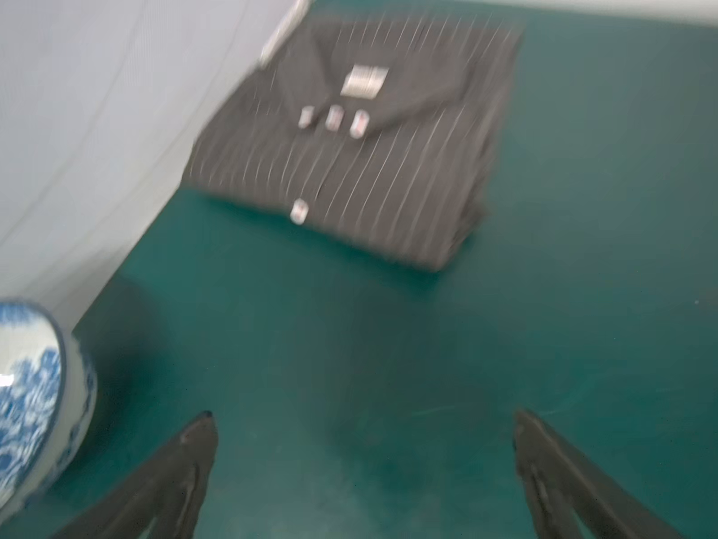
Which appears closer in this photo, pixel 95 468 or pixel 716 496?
pixel 716 496

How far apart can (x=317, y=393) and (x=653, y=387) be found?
0.194 meters

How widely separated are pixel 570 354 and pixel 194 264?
0.269 meters

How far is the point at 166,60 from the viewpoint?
274 millimetres

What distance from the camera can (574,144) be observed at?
0.800 ft

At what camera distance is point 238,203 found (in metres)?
0.261

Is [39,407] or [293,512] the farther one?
[39,407]

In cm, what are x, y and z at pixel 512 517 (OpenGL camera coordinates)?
(7.8, -11.7, -15.4)

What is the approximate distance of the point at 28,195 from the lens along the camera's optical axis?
22.1 cm

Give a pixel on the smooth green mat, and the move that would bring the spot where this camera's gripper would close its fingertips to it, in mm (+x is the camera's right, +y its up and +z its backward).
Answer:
(591, 327), offset (144, 15, -90)

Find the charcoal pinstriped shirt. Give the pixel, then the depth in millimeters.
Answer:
[357, 154], 223 millimeters

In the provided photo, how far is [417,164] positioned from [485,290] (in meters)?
0.095

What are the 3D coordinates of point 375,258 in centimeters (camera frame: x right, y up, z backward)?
(1.3, 0.8, -22.4)

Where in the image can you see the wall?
(54, 117)

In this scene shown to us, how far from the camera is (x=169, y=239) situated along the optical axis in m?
0.252

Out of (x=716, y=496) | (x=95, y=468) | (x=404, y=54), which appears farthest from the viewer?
(x=404, y=54)

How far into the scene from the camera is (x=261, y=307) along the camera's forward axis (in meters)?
0.219

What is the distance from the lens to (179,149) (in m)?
0.311

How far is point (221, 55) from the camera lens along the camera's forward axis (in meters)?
0.325

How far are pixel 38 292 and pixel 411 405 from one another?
0.979 feet
